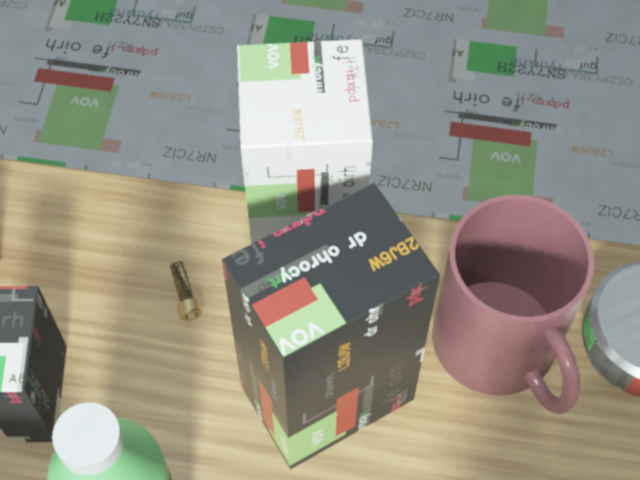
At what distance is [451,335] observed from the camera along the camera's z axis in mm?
686

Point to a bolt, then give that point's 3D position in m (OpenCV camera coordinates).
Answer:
(185, 293), at (-0.088, 0.035, 0.742)

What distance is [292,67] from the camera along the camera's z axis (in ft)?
1.966

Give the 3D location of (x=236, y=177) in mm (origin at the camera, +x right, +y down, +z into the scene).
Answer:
(-123, -92, 1663)

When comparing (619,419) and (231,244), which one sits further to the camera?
(231,244)

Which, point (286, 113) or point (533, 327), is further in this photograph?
point (533, 327)

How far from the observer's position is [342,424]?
679 mm

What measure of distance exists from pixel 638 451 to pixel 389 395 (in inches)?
6.36

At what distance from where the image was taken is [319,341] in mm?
551

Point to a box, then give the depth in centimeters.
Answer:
[29, 366], 63.8 centimeters

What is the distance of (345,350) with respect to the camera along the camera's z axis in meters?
0.580

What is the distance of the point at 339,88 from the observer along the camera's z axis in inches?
23.34

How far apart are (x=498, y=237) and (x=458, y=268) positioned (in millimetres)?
33

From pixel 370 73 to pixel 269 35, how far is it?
17.5cm

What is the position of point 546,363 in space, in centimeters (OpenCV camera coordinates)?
(13.9, 7.6, 69.7)

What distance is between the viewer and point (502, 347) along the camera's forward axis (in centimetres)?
65.6

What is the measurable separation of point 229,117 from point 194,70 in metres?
0.106

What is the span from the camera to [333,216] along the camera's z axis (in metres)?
0.581

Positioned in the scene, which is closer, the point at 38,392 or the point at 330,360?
the point at 330,360
